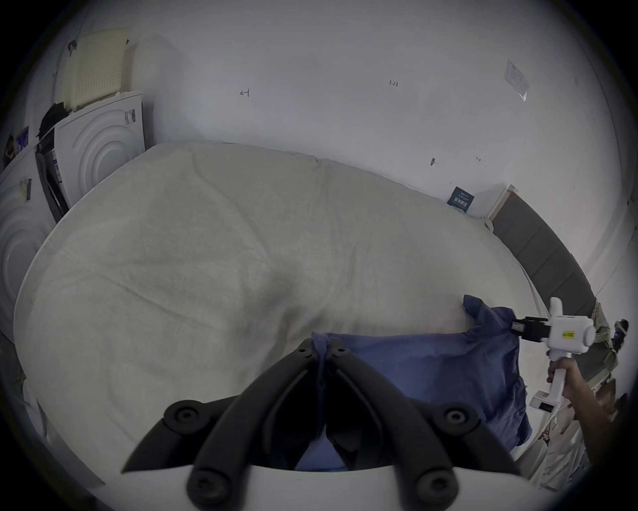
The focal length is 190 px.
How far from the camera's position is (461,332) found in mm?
305

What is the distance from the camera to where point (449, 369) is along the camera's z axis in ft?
0.759

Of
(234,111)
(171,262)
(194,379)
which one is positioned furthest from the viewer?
(234,111)

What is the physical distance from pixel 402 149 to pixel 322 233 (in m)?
0.725

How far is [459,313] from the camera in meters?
0.346

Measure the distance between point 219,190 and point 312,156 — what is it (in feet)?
1.682

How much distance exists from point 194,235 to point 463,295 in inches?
24.77

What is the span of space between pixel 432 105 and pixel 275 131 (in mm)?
764

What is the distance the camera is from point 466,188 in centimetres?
85.9

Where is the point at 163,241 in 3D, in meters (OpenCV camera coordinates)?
(-0.299, -0.029, 0.283)

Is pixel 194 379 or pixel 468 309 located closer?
pixel 194 379

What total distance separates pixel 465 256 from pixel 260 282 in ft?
2.074

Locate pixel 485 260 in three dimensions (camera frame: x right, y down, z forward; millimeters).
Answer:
(654, 17, 555)

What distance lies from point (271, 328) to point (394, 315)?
20.9cm

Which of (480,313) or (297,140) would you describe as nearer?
(480,313)

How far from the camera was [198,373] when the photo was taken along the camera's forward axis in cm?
17.3

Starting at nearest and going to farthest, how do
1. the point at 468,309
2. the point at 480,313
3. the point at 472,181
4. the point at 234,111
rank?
the point at 480,313 < the point at 468,309 < the point at 234,111 < the point at 472,181

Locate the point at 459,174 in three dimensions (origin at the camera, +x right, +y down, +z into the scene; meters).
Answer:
(0.787, -0.460, 0.814)

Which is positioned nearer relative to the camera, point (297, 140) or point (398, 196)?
point (398, 196)

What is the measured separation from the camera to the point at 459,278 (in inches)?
17.01

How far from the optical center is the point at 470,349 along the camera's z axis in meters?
0.262

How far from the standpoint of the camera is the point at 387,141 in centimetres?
76.3

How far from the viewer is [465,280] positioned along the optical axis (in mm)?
434
